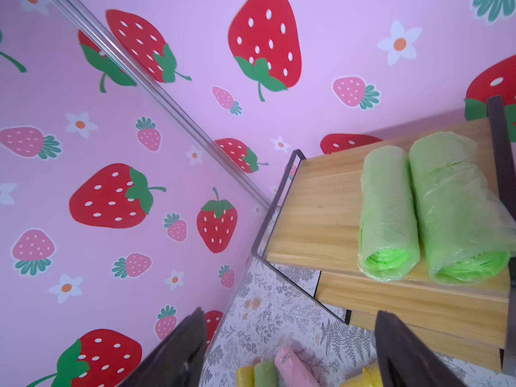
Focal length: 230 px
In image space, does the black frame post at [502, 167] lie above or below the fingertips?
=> above
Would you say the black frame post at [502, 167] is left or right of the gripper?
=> right
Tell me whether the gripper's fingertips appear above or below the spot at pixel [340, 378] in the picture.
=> above
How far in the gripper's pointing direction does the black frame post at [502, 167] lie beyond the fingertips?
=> 13.6 cm
